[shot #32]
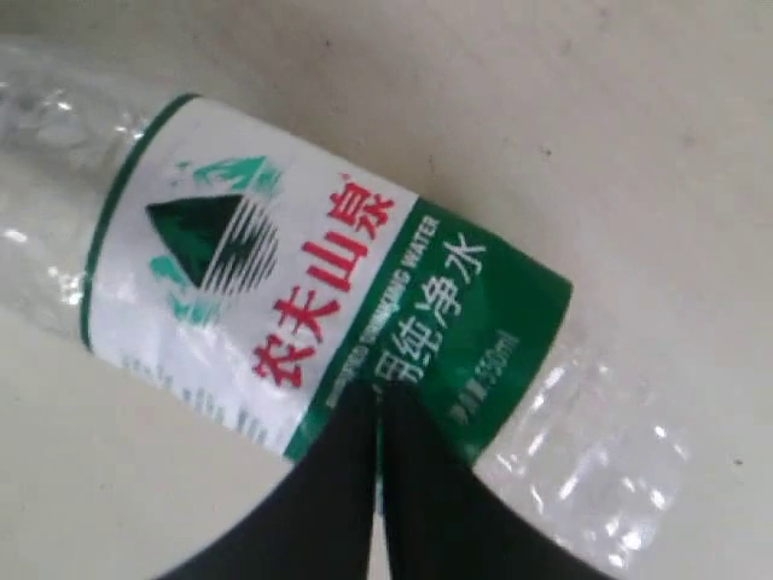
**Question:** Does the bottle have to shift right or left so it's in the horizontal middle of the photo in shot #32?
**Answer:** right

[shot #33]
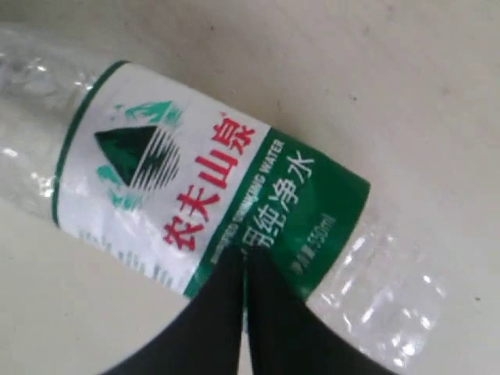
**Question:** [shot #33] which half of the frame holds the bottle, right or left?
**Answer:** left

